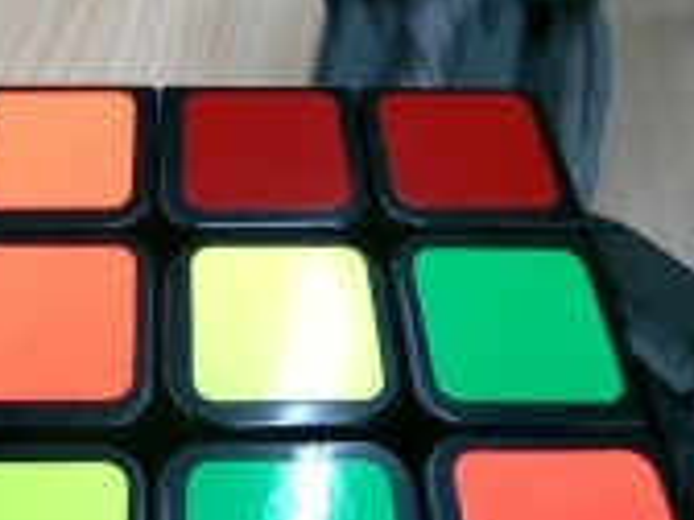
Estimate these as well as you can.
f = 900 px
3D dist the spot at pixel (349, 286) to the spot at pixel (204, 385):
1.6 centimetres
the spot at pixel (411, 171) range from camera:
9.0 centimetres
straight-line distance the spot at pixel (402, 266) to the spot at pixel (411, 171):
1.2 centimetres
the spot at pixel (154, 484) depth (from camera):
6.7 centimetres
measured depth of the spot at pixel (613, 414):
7.4 centimetres
